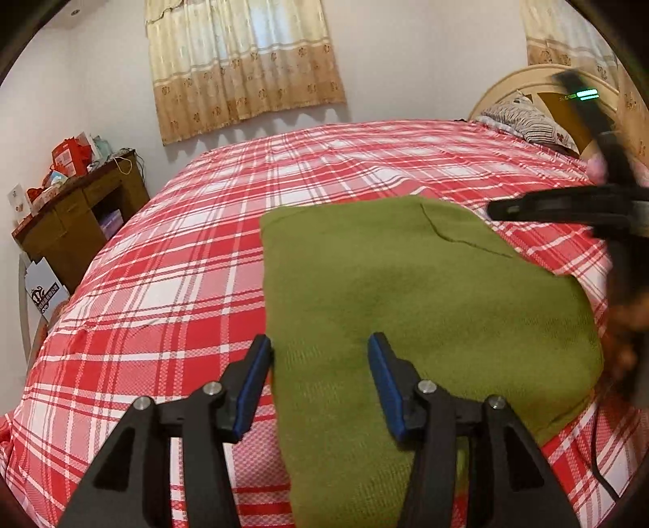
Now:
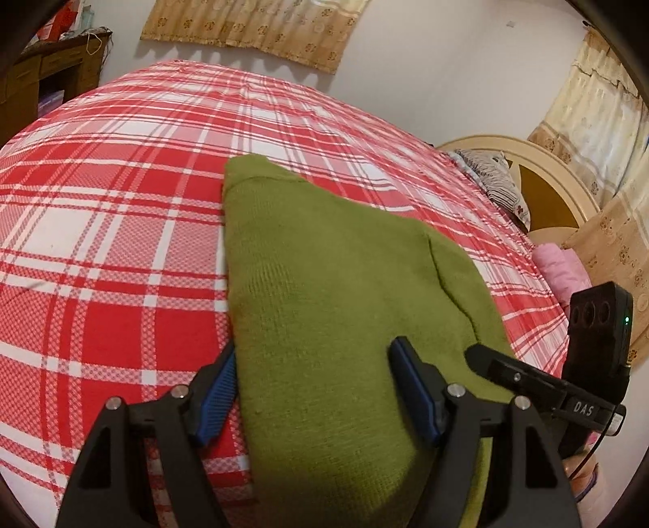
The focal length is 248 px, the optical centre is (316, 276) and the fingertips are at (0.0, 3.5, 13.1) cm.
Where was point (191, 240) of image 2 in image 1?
[248, 273]
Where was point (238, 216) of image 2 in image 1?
[266, 248]
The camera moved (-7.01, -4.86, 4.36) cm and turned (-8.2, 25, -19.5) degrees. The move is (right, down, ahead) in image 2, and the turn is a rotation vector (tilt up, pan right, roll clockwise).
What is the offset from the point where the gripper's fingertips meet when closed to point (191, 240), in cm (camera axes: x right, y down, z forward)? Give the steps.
Match in image 1: (248, 273)
Lens distortion: too large to triangulate
Depth ≈ 13.7 cm
Right of the camera ≈ -7.6 cm
Down from the camera ≈ -2.2 cm
From the fingertips = (right, down, depth) - fingertips = (-7.6, -2.2, 13.7) - (0.0, 3.5, 13.1) = (-7.6, -5.7, 0.6) cm
Between the fingers? no
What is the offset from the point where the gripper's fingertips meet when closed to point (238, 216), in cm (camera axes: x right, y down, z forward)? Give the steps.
Match in image 1: (266, 248)
Lens distortion: small
Without the rotation = (266, 248) rotated by (8.2, -25, 19.5) degrees = (155, 161)
Parallax in x = 155 - 238 = -83 px
Pixels from centre = 155 - 316 = -161 px
Depth = (focal length · move right - pixels from centre · move ahead) / parallax = (248 · (-7.01) - (-161) · 4.36) / (-83) = (-1738.48 - (-701.96)) / (-83) = -1036.52 / (-83) = 12.5 cm
Right of the camera ≈ -4.2 cm
Down from the camera ≈ -3.2 cm
From the fingertips = (right, down, depth) - fingertips = (-4.2, -3.2, 12.5) - (0.0, 3.5, 13.1) = (-4.2, -6.7, -0.6) cm
Between the fingers? no
